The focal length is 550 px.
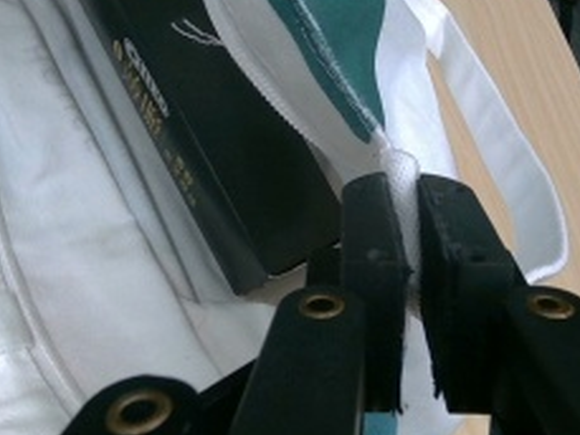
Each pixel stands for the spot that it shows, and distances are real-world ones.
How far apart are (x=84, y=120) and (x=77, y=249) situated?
0.058m

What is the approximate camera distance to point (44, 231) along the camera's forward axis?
9.30 inches

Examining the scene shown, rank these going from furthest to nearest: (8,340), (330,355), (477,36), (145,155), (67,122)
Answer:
(477,36), (145,155), (67,122), (8,340), (330,355)

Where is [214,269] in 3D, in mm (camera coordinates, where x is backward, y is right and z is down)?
(-275, -36, 25)

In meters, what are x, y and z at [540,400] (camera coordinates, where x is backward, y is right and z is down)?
(-0.059, 0.028, 0.020)

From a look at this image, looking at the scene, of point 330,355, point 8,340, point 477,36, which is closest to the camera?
point 330,355

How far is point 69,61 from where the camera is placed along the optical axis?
10.30 inches

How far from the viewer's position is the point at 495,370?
0.077 meters

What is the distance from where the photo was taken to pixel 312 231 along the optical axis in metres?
0.245

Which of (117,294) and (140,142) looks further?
(140,142)

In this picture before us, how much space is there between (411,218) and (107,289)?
0.166 metres

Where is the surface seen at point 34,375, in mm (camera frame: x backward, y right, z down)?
(-227, -97, 60)

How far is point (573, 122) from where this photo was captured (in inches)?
16.86

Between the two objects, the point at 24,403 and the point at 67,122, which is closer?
the point at 24,403

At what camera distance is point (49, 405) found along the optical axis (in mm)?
228

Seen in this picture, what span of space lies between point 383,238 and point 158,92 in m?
0.186

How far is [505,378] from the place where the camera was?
73 mm

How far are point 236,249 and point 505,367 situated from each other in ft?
0.608

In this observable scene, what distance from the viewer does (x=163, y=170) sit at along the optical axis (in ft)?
0.925

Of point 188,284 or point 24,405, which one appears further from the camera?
point 188,284

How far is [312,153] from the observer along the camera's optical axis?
0.251 metres

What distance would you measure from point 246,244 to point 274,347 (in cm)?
17.6

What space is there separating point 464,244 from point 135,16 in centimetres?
20.7
